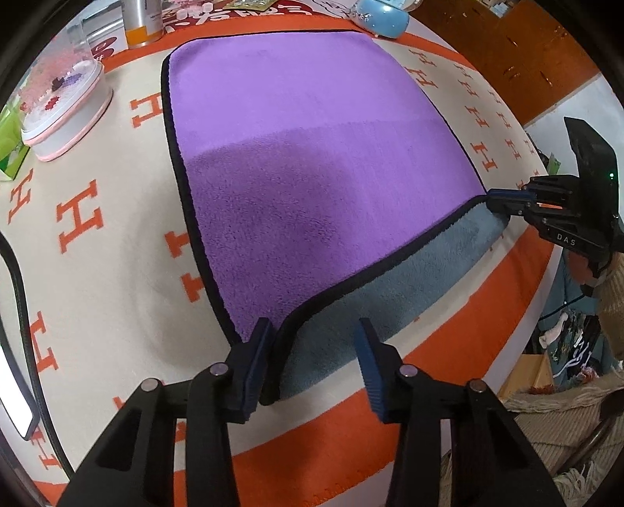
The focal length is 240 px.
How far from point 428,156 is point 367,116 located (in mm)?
69

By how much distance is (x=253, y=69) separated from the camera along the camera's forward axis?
0.163m

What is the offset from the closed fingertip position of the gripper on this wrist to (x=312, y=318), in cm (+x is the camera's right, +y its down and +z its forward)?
(0.1, -0.7, -0.8)

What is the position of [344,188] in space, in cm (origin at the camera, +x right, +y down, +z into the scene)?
(2.4, -5.2, 15.9)

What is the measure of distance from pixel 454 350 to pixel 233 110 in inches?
10.21

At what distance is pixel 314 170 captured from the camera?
15.6cm

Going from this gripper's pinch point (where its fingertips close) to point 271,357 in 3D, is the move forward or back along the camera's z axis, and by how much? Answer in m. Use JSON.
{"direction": "back", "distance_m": 0.022}

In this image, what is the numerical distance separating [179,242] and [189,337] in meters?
0.056

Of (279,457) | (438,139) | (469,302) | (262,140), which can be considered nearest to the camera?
(279,457)

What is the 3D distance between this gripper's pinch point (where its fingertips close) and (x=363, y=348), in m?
0.041

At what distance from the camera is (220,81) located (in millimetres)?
151

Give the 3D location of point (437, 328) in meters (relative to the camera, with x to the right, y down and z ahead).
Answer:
(0.098, 0.050, 0.162)

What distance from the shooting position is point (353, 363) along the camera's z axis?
14.1cm

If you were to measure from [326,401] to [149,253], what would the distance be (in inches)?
5.56

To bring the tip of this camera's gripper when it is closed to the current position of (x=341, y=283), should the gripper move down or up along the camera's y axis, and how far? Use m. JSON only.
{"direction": "up", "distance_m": 0.024}

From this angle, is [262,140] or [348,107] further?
[348,107]

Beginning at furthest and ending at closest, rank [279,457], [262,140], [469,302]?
[469,302]
[262,140]
[279,457]

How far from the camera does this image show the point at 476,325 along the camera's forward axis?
17.5 centimetres

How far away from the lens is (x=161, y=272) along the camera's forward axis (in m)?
0.122

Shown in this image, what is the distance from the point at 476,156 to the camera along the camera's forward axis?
0.232 metres

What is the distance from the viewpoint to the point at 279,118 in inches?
6.19

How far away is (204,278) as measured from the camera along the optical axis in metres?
0.125

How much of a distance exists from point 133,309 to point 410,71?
41.7cm

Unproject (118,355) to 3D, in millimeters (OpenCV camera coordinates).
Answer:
(-117, 56, 103)

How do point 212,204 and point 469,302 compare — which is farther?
point 469,302

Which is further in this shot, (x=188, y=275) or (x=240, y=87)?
(x=240, y=87)

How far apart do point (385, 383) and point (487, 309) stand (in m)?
0.186
